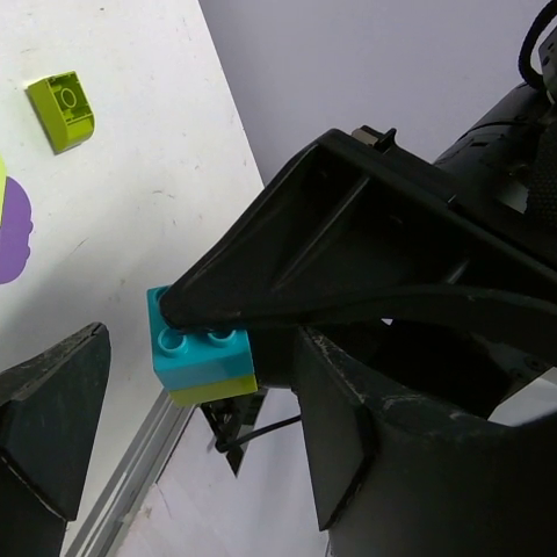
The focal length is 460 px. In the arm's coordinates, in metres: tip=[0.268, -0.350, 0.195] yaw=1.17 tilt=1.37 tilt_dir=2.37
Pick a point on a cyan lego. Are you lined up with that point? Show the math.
Cyan lego: pixel (187, 360)
Where the gripper would land, going straight down: (200, 333)
Gap right in the picture: about -0.004 m
Gap up in the picture: about -0.008 m
Picture right, in the arm's axes = (cos(yaw), sin(yaw)) = (cos(1.17), sin(1.17)) = (0.390, 0.921)
Picture up, in the arm's axes = (-sin(yaw), cos(yaw)) = (-0.921, 0.390)
Move = gap right * picture right + gap up * picture up = -0.004 * (0.390, 0.921) + (-0.008) * (-0.921, 0.390) = (0.006, -0.007) m
New position = tip + move = (0.268, -0.350) + (0.006, -0.007) = (0.274, -0.357) m
Length of the move = sqrt(0.006^2 + (-0.007)^2) = 0.009 m
Lined up (within 0.02 m)? 0.009 < 0.02, so yes
